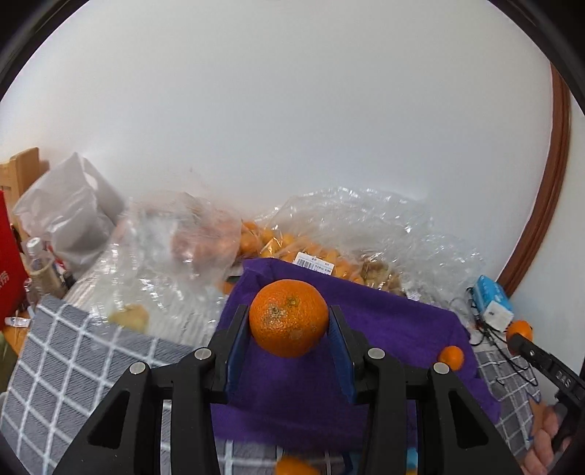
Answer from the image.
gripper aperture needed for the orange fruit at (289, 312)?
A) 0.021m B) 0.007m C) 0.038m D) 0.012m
C
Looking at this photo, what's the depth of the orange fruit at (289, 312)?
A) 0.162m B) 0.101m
B
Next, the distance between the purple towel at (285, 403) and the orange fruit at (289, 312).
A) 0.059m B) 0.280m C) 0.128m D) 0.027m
C
